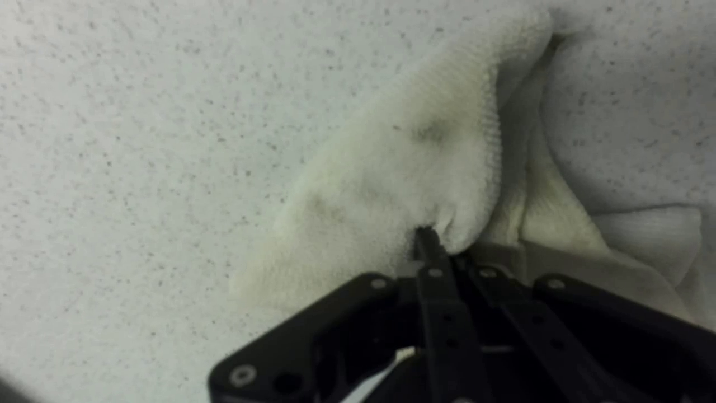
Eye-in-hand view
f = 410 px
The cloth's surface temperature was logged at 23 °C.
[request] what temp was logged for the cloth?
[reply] 23 °C
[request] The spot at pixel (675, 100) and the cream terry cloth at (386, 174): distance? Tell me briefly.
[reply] Looks like 10.4 cm.
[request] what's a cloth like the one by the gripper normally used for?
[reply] It's normally used for wiping or drying surfaces.
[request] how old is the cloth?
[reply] can't tell from the photo
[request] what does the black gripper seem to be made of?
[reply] It looks like black plastic or metal parts held together with screws.
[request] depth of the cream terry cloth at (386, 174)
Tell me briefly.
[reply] Around 15.3 cm.
